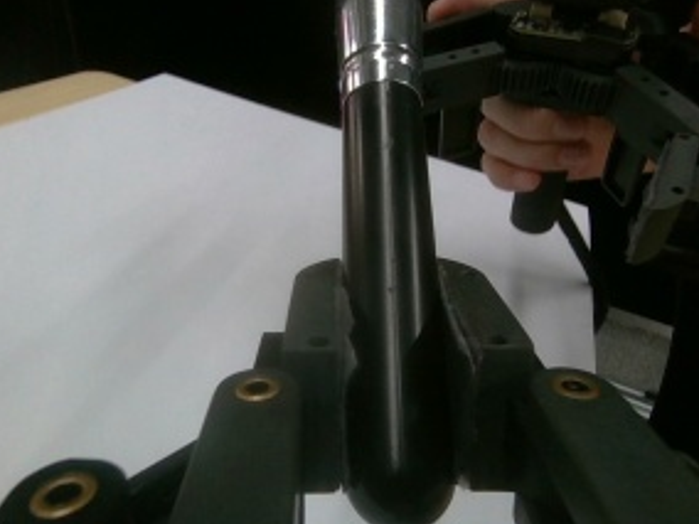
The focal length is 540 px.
how far away is the spot at x=190, y=365 from the camera in this shot
No need to be exact.
11 in.
I'd like the distance from the camera to the spot at x=35, y=237. No need to be exact.
13 in.
How far is the spot at x=360, y=421 from me, looking through this camera? No need to be exact.
3 in.
Find the distance between the spot at x=495, y=503 and the camera. No need to be exact.
10 in.
Give me the range from the camera to the spot at x=687, y=84. No need to be exact.
8 in.
What's the depth to the spot at x=43, y=348? No need to be exact.
10 in.
How far off is the spot at x=94, y=188 from whoever took this picture? No need to be exact.
15 in.
Estimate the true distance between the spot at x=35, y=237 and the spot at x=94, y=188. No need to be exact.
3 in.
